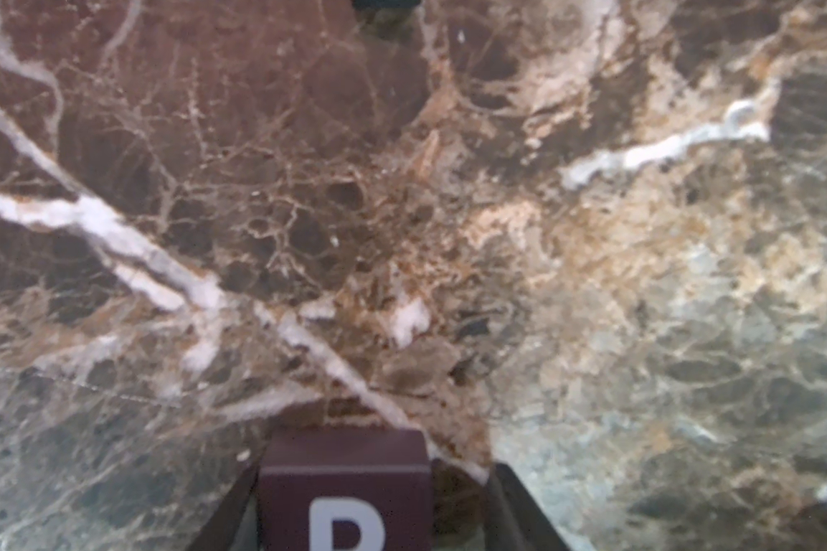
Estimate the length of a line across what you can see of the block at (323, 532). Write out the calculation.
Actual size ~ 2.9 cm
Edge pixels: (260, 532), (430, 532)
Size in pixels = 430 - 260 = 170 px
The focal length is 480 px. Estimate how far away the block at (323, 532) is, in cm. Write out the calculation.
Depth = focal length * actual size / size in pixels = 480 * 2.9 / 170 = 8.2 cm
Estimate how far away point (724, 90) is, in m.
0.097
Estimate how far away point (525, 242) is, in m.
0.098
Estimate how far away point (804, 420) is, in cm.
9.8
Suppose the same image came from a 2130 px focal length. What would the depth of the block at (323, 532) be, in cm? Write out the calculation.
Depth = focal length * actual size / size in pixels = 2130 * 2.9 / 170 = 36.3 cm
